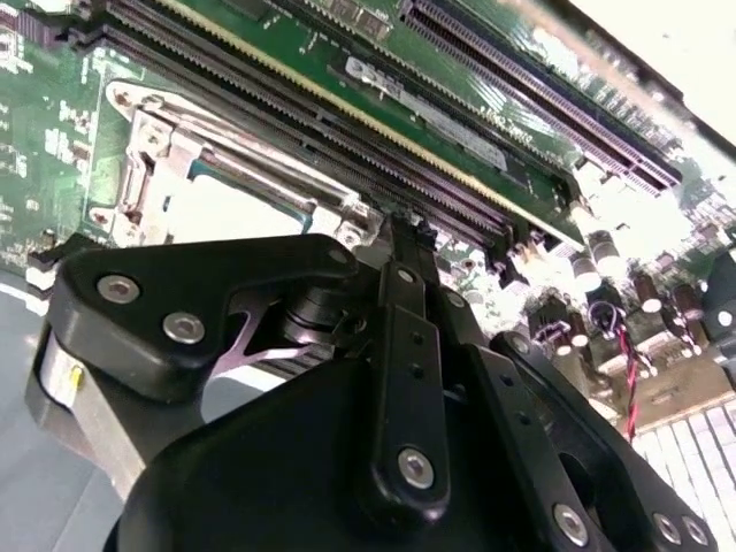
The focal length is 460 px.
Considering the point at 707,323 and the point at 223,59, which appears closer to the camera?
the point at 223,59

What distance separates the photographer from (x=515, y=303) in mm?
180

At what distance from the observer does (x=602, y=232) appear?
0.501 ft

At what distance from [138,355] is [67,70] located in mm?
111

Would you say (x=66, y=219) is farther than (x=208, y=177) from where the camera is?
Yes

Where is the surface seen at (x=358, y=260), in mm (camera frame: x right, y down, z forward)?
(-2, -4, 124)

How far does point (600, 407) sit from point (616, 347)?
2.4 cm

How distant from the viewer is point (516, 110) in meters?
0.126

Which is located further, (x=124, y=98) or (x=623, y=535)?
(x=124, y=98)

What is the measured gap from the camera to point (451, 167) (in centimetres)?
10.4

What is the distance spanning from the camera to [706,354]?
15.9 cm

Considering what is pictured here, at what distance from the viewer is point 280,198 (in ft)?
0.499

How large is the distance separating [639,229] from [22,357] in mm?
244

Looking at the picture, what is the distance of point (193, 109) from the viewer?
0.442ft

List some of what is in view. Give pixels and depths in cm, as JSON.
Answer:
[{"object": "cpu", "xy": [231, 207], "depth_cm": 15.2}]

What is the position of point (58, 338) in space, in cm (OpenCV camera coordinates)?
(-4.9, 1.0, 7.2)

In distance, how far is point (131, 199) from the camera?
0.518 ft

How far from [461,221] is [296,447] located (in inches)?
4.10
